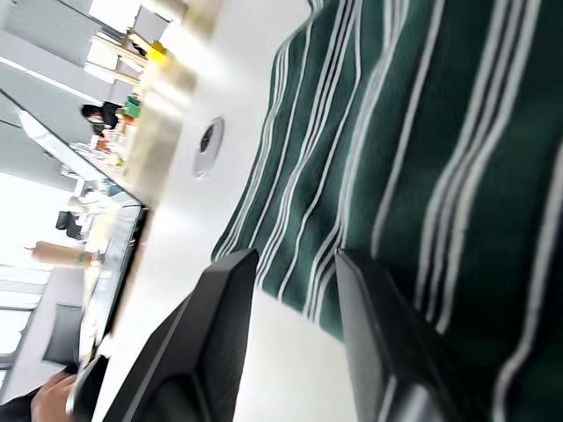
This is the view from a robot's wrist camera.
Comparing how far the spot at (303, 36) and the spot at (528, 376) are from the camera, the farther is the spot at (303, 36).
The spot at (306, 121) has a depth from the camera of 15.5 cm.
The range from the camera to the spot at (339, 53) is 14.3 cm.
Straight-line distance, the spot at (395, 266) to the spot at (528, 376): 4.1 cm.
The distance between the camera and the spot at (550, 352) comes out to 6.1 cm.
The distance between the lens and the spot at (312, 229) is 12.1 cm.
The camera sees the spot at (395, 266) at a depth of 8.9 cm.
